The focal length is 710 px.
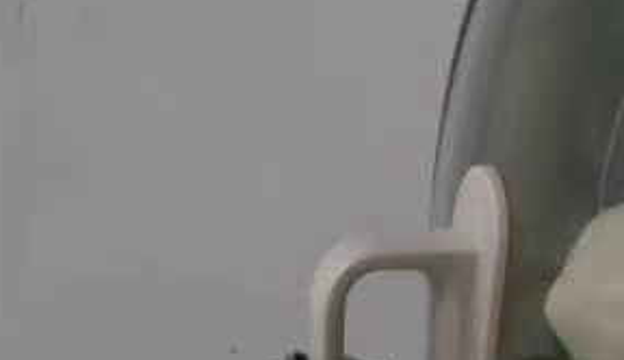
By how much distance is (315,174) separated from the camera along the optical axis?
0.48 m

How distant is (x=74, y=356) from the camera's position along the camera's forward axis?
471 mm

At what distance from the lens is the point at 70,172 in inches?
18.49

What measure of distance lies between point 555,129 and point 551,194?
28 millimetres

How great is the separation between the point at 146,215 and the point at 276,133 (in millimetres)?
103

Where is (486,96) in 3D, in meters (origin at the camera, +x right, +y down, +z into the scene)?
(0.069, -0.033, 0.288)

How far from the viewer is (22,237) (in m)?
0.47

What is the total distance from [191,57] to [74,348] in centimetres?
21.0

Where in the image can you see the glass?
(562, 16)

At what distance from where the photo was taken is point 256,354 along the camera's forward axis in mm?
482

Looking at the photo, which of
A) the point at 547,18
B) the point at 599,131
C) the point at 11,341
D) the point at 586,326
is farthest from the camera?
the point at 11,341

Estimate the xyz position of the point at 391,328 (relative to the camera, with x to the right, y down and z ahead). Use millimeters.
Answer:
(54, 102, 490)

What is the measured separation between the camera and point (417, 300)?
492 mm

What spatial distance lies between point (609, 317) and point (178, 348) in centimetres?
31.6

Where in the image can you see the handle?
(401,252)

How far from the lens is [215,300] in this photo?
0.48 metres

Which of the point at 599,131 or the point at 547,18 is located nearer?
the point at 547,18

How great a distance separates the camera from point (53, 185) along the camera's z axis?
1.538ft

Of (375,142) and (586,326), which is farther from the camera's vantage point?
(375,142)
